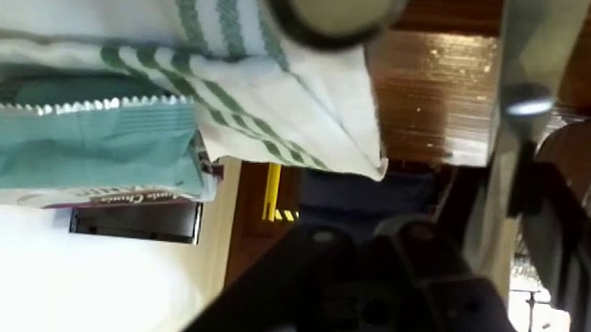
From where the picture was taken, the knife at (x=551, y=4) is about 116 millimeters away.
In this image, the depth of the spot at pixel (x=62, y=282) is roughly 3683 millimeters.
The photo places the spot at pixel (x=196, y=251) at a depth of 5138 millimeters.
